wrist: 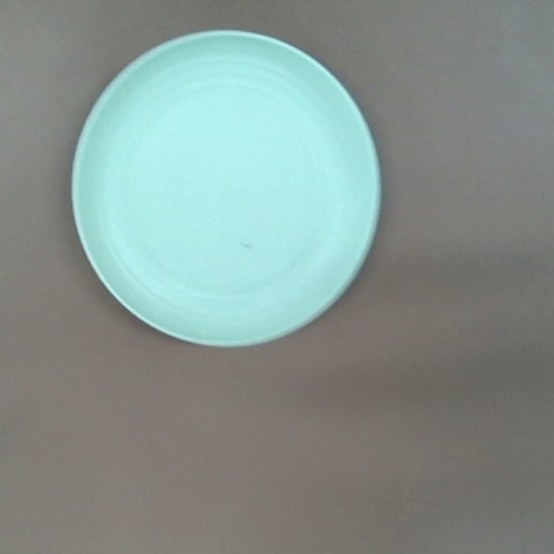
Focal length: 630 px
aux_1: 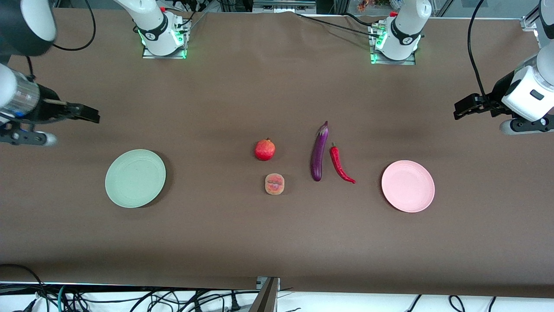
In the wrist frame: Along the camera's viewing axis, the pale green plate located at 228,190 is 0.48 m out.
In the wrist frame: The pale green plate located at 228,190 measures 0.23 m across.
